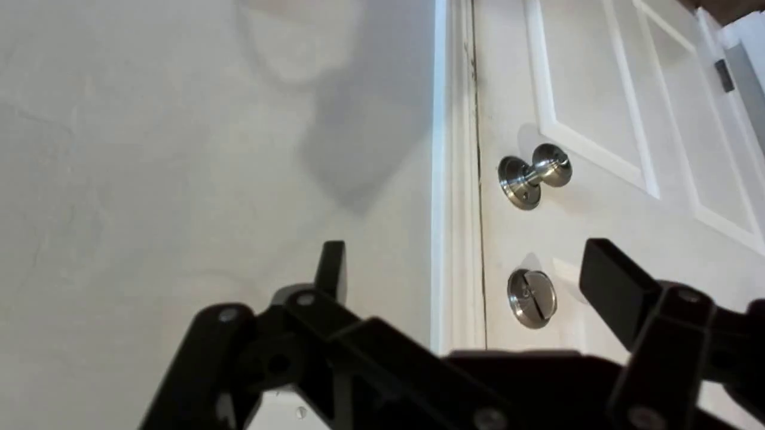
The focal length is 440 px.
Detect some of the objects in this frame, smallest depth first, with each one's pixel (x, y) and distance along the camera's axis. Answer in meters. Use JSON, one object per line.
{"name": "white door", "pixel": [162, 163], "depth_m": 0.298}
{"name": "silver deadbolt lock", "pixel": [532, 298], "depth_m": 0.453}
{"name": "silver door knob", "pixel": [520, 181], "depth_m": 0.521}
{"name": "white door", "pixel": [667, 163], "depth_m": 0.803}
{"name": "metal door hinge", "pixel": [727, 81], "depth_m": 1.220}

